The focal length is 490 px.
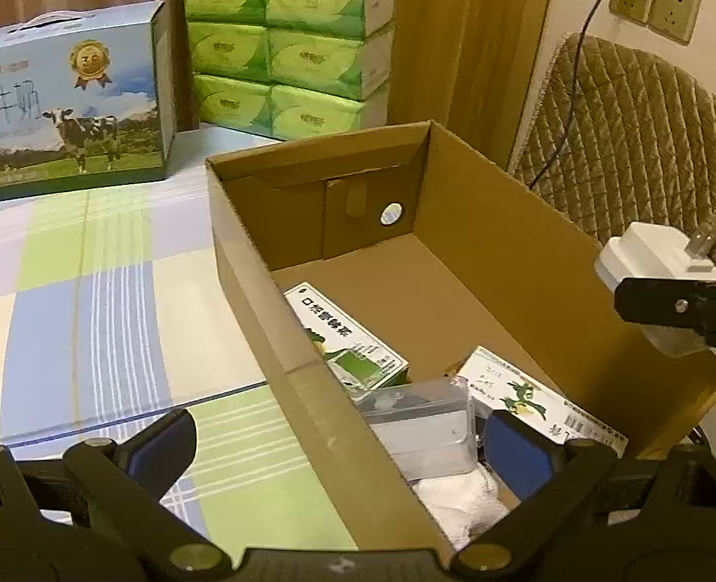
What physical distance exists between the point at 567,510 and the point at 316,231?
382mm

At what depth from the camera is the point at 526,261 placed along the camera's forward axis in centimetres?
37.4

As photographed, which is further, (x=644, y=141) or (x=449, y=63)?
(x=449, y=63)

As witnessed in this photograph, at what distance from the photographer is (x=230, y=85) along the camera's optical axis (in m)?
0.60

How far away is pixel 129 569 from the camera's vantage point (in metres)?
0.05

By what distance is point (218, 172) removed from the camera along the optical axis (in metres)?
0.35

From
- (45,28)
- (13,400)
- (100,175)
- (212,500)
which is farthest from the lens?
(100,175)

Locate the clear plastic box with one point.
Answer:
[424,428]

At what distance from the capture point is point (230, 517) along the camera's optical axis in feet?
0.91

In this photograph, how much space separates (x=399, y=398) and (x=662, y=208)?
1.889ft

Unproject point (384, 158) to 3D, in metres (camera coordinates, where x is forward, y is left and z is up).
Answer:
(0.419, -0.023, 0.114)

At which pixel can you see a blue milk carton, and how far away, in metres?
(57, 107), 0.442 metres

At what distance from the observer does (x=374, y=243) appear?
0.48m

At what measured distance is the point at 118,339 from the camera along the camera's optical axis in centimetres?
36.9

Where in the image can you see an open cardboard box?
(255,286)

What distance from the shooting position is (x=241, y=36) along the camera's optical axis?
21.49 inches

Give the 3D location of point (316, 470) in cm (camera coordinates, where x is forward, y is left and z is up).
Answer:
(30.1, 2.6, -11.4)

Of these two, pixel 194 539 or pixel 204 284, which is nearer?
pixel 194 539

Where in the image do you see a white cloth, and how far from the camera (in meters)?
(461,504), 0.240 meters

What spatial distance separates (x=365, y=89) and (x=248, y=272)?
1.139 feet

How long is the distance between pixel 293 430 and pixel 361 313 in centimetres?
12.7
